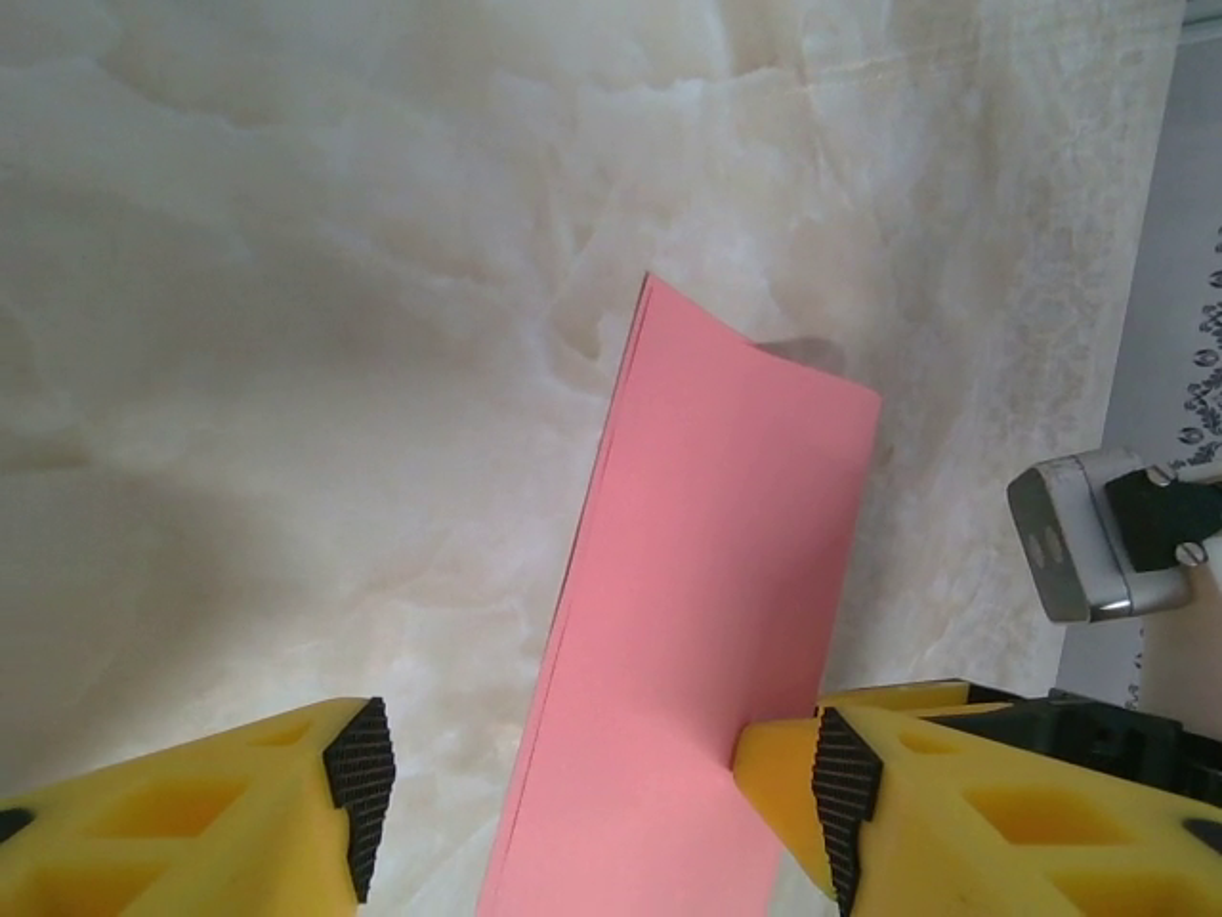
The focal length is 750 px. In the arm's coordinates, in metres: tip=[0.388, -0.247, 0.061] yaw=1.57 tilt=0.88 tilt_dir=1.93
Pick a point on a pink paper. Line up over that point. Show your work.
Pink paper: at (715, 533)
Going straight down, the gripper lands at: (396, 638)
Error right in the image ≈ 0.090 m
Error up in the image ≈ 0.001 m
Image right, in the arm's axes = (cos(yaw), sin(yaw)) = (cos(1.57), sin(1.57)) = (0.001, 1.000)
Image up, in the arm's axes = (-sin(yaw), cos(yaw)) = (-1.000, 0.001)
Move = error right · image right + error up · image up = 0.090 · (0.001, 1.000) + 0.001 · (-1.000, 0.001) = (-0.001, 0.090) m
New position = tip + move = (0.388, -0.247) + (-0.001, 0.090) = (0.387, -0.157) m
Distance to move = √((-0.001)² + 0.090²) = 0.090 m
Lined up already (within 0.02 m)? 0.090 ≥ 0.02, so no
